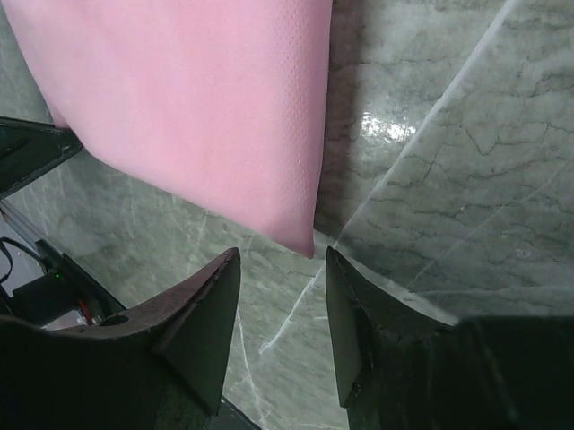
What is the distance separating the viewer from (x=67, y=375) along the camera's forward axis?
0.141 feet

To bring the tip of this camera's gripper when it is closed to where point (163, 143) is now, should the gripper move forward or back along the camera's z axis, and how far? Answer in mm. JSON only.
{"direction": "forward", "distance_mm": 28}

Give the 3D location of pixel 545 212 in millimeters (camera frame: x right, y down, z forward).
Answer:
(73, 0, 101)

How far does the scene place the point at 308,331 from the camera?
19.7cm

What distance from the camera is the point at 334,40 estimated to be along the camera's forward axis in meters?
0.119

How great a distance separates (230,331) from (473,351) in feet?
0.348

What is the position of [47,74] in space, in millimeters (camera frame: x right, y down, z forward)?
(-156, -87, 220)

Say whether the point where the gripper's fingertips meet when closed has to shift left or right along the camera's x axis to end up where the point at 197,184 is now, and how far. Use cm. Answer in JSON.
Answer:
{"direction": "left", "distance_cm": 4.2}

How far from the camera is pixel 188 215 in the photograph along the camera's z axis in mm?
229

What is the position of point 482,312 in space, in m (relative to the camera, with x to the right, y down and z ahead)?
(0.068, 0.036, 0.126)

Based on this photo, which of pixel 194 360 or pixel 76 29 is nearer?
pixel 194 360

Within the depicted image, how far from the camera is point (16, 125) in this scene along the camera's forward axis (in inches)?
9.83

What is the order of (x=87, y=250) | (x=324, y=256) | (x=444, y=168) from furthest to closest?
(x=87, y=250)
(x=324, y=256)
(x=444, y=168)

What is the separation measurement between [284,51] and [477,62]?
5.6cm

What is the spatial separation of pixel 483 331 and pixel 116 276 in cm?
41.0

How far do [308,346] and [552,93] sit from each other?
6.59 inches

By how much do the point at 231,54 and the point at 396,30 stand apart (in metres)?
0.057

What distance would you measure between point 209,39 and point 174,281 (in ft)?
0.680

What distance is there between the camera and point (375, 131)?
0.406 ft

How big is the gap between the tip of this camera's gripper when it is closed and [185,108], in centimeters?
7.8

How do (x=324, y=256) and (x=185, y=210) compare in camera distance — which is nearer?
(x=324, y=256)

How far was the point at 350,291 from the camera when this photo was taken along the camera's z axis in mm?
95

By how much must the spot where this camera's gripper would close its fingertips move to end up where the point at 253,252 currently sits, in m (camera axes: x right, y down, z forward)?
(-0.018, 0.004, 0.050)

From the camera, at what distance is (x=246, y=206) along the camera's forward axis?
155 mm

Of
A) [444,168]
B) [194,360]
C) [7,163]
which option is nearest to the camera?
[194,360]

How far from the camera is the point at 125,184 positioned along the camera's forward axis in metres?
0.270

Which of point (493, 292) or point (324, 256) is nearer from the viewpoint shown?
point (493, 292)
